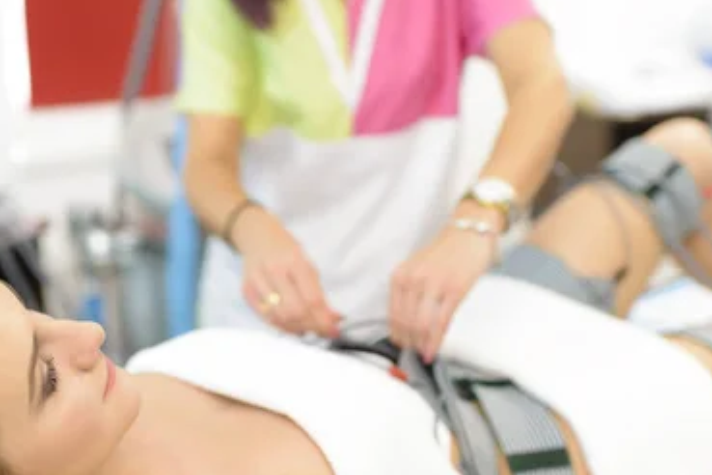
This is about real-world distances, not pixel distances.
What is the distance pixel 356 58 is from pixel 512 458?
598 millimetres

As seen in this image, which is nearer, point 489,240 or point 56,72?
point 489,240

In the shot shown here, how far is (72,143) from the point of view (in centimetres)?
268

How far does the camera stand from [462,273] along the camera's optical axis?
116 cm

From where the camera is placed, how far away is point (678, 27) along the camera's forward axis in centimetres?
289

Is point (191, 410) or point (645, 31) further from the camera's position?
point (645, 31)

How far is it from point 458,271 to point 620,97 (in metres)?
1.53

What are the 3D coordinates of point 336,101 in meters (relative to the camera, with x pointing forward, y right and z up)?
(1.53, -0.03, 0.18)

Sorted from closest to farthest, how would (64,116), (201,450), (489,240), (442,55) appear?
(201,450)
(489,240)
(442,55)
(64,116)

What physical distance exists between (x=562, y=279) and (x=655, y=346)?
0.18 m

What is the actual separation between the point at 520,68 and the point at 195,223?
63cm

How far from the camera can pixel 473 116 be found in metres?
2.34

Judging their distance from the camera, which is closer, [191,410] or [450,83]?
[191,410]

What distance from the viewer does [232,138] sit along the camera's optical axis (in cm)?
156

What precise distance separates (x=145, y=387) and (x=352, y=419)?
21 cm

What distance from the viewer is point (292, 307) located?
3.92ft

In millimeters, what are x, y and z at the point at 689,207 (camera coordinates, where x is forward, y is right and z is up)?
(1472, 410, 36)

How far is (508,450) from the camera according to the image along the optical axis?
3.80 feet

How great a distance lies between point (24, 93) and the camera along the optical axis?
2683 millimetres

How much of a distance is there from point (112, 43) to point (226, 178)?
1.40 metres

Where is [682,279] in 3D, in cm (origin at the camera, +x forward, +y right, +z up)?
(176, 48, -6)

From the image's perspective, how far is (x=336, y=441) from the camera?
1.04m

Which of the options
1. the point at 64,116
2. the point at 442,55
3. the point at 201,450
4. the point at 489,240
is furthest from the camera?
the point at 64,116
